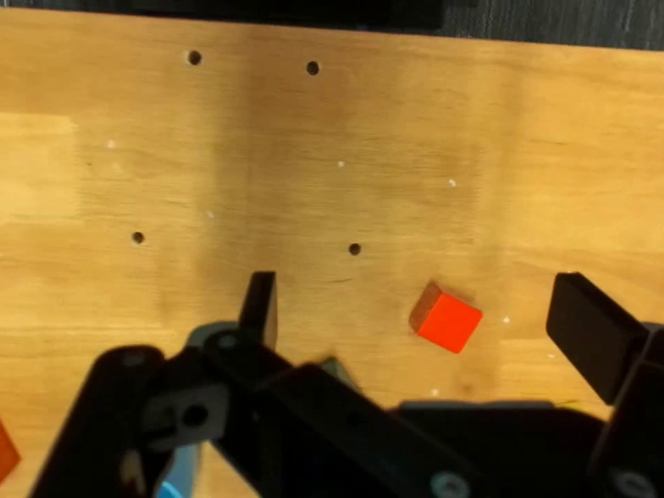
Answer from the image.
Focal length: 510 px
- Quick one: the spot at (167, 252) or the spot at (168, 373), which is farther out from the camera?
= spot at (167, 252)
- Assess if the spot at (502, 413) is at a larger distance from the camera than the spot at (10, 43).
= No.
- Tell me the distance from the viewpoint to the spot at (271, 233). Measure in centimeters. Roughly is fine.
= 37
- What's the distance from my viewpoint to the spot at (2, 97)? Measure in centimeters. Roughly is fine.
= 34
